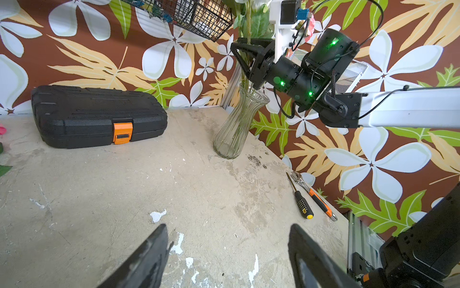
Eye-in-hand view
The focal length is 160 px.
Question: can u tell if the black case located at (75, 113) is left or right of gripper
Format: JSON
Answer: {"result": "left"}

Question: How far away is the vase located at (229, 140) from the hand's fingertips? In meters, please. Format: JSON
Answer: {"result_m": 0.416}

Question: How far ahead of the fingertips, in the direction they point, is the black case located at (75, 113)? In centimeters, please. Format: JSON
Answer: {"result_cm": 24.3}

